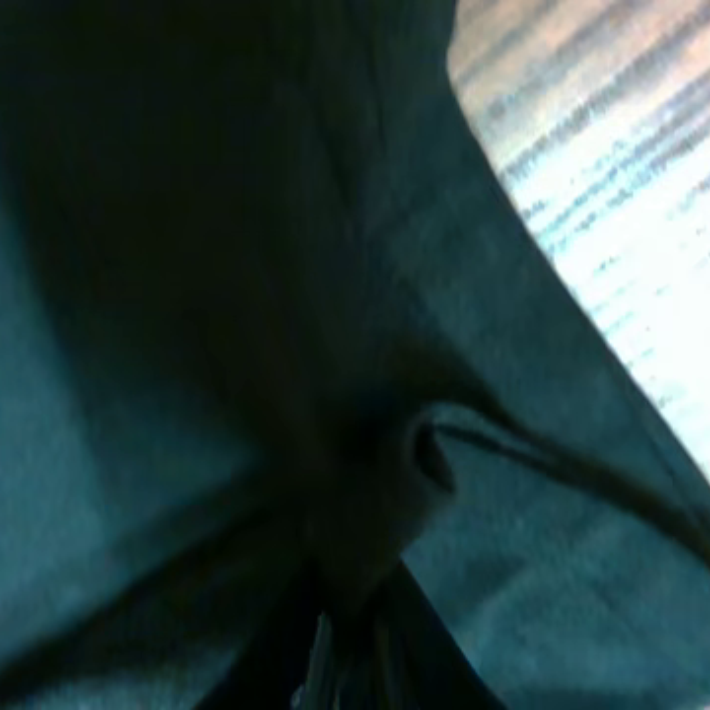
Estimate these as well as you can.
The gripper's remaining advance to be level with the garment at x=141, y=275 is 1 cm.
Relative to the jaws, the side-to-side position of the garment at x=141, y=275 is 3 cm to the left.
